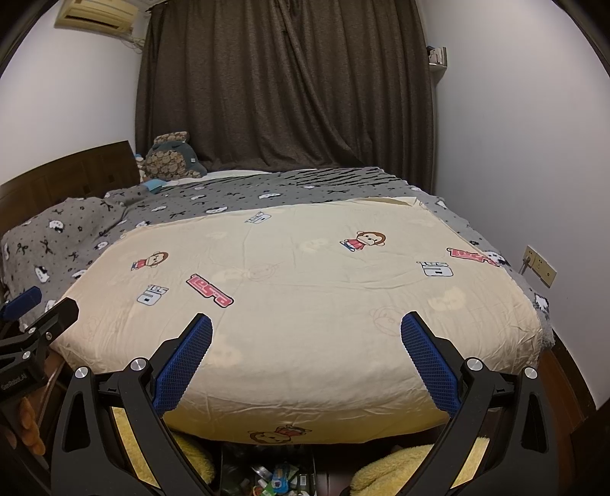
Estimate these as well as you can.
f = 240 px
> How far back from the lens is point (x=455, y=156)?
1.44 m
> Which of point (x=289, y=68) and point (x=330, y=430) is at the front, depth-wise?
point (x=330, y=430)
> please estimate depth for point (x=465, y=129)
1.23 m
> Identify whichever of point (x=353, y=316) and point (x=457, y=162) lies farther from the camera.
point (x=457, y=162)
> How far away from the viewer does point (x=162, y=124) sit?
1.54 m
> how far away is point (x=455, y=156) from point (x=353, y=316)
1.75 m
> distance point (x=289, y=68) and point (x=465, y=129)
1.35 m
